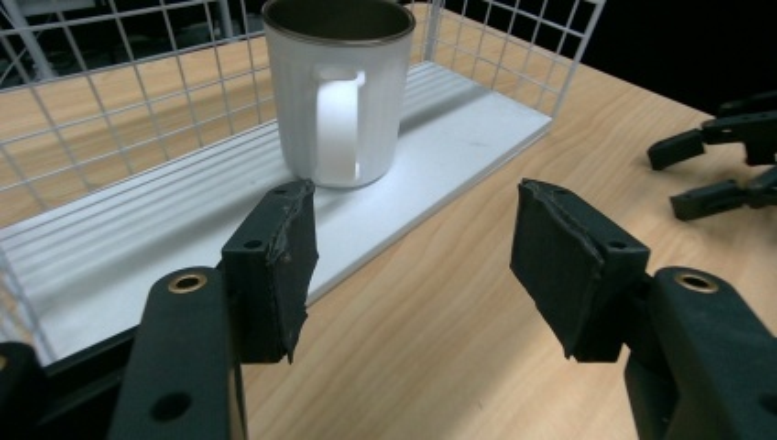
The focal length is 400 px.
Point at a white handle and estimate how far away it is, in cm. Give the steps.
Position in the image: (341, 81)
Endpoints: (336, 184), (341, 69)
Apparent span = √((341 − 336)² + (184 − 69)²) = 115 px
Physical span ≈ 6.0 cm
Distance from the camera = focal length × physical span / apparent span = 400 × 6.0 / 115 = 20.9 cm
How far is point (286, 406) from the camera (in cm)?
18.4
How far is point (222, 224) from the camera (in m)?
0.239
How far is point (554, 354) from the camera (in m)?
0.216
